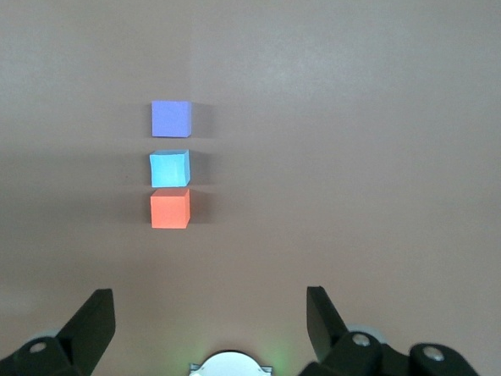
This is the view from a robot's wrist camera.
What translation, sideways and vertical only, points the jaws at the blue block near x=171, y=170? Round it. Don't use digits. Left by nine centimetres, then up by two centimetres
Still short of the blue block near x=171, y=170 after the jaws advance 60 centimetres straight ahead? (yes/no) No
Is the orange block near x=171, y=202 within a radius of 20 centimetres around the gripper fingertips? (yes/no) No
